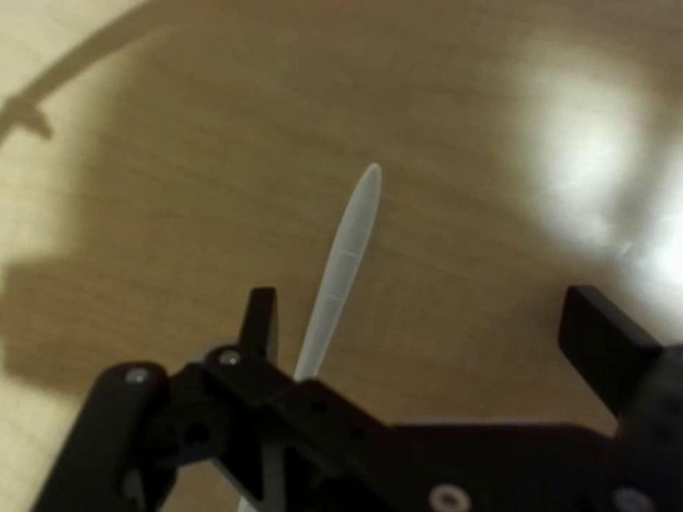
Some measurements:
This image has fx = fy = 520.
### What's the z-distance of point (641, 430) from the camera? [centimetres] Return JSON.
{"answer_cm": 9}

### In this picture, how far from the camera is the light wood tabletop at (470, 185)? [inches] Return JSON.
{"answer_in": 7}

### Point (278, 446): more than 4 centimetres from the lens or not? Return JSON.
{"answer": true}

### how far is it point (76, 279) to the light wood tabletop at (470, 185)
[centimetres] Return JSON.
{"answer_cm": 14}

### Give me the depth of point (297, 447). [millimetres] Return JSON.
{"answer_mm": 88}

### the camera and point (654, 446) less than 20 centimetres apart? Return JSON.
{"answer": true}

